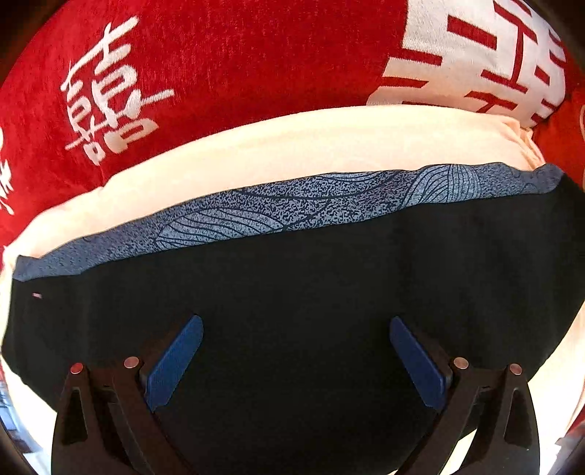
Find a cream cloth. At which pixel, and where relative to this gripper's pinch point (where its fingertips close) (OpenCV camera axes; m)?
(293,146), offset (-0.001, -0.123, 0.048)

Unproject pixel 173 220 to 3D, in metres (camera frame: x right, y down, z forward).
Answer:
(-0.087, -0.021, 0.146)

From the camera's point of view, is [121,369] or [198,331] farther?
[198,331]

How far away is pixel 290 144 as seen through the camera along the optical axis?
0.179 m

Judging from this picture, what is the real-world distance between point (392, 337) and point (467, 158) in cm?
19.6

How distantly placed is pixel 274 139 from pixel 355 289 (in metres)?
0.142

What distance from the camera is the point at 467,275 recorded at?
0.124m

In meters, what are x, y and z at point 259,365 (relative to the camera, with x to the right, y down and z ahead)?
(-0.019, 0.065, 0.114)

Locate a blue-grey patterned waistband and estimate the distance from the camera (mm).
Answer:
[293, 208], 142 mm

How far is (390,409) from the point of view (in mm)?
91

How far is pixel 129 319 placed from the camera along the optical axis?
0.131 m

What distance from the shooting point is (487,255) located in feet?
0.421

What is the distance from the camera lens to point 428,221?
0.141 meters

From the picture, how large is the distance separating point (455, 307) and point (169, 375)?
0.161 metres

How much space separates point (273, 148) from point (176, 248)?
11.4 cm

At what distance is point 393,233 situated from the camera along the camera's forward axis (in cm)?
14.1

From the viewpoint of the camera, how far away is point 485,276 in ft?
0.401

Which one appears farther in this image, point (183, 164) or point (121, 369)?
point (183, 164)

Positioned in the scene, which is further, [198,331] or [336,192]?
[336,192]
